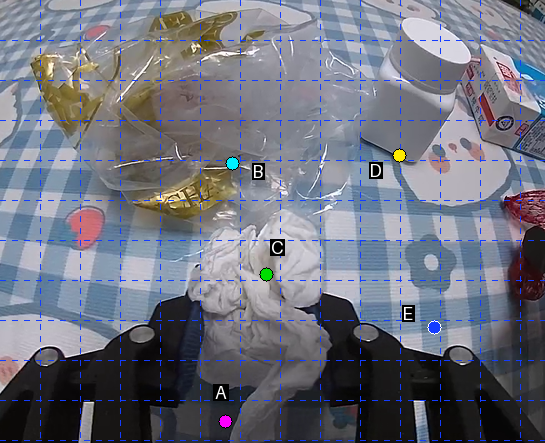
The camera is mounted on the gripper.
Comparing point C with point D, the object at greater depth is point D.
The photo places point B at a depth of 12.1 cm.
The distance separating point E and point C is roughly 8.8 cm.
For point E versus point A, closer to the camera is point A.
